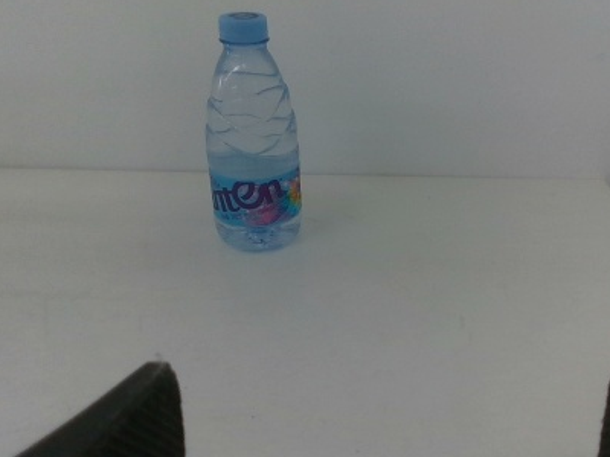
Prompt: At what distance from the camera does the point at (532, 433) appear? Reply in plain English.
Response: The point at (532, 433) has a depth from the camera of 34.9 centimeters.

Prompt: I'm wondering how far the point at (504, 32) is from the point at (537, 300). Reply in plain English.
Response: The vector from the point at (537, 300) to the point at (504, 32) has a length of 24.8 centimeters.

Prompt: Range to the point at (504, 32)? Reply in plain English.
Response: In camera coordinates, the point at (504, 32) has a depth of 58.1 centimeters.

Prompt: Would the point at (40, 37) be farther from the viewpoint than the point at (537, 300)? Write 1 for yes and 0 for no.
Response: 1

Prompt: Guess how far the point at (438, 386) is from the lens. Reply in plain English.
Response: From where the picture was taken, the point at (438, 386) is about 38.3 centimeters away.

